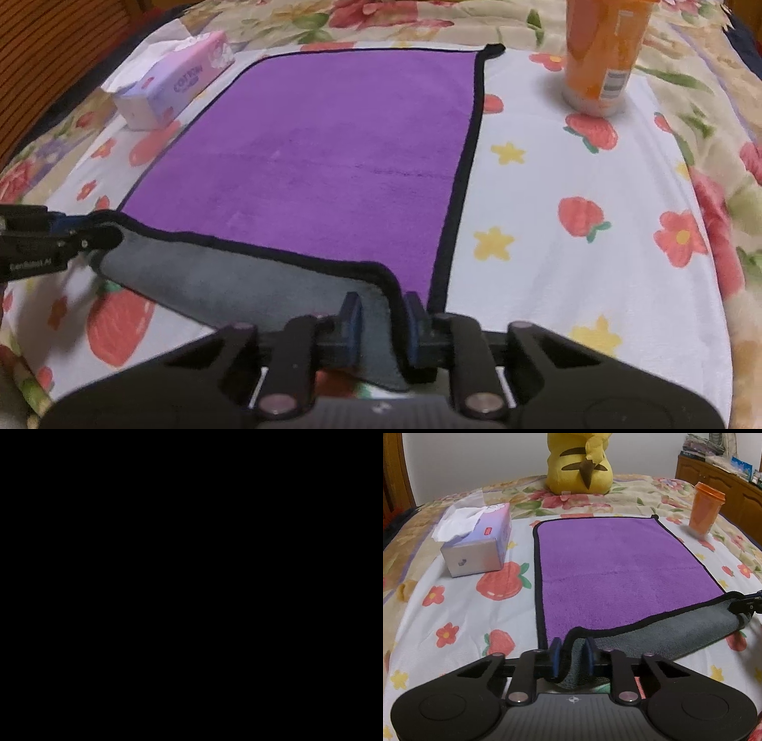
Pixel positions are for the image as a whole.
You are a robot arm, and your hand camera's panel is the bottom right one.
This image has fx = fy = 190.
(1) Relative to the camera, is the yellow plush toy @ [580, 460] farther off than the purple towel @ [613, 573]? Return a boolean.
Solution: True
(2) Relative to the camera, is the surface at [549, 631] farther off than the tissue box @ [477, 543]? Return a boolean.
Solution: False
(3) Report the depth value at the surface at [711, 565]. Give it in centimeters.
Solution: About 29.2 centimeters from the camera.
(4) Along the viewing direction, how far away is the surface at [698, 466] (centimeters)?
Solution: It's roughly 110.8 centimeters from the lens.
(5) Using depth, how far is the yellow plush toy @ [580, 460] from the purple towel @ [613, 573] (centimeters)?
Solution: roughly 45.1 centimeters
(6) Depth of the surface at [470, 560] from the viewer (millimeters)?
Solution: The depth is 237 millimeters.
